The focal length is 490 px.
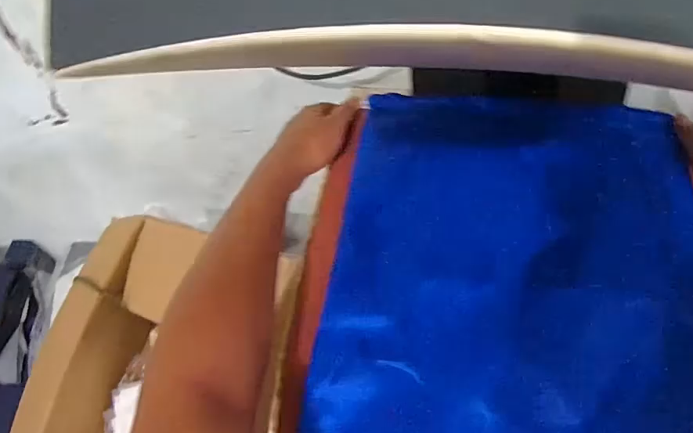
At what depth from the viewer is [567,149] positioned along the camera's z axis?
442 mm

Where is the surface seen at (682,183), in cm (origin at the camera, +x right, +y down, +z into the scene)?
(32.9, -3.9, 39.6)

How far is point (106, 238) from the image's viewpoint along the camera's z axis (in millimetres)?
741

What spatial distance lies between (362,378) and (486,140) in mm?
262

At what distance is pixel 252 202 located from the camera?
37.4 centimetres

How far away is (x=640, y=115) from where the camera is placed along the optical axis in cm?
45.9

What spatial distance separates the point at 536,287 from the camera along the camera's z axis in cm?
35.9

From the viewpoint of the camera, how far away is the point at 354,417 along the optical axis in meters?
0.33

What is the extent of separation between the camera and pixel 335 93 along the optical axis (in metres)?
0.78

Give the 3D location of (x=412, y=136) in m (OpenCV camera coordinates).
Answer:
(0.064, -0.080, 0.475)

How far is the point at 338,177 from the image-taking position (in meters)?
0.47

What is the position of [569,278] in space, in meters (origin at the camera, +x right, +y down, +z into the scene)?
(0.180, 0.050, 0.359)

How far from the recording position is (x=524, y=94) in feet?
1.68
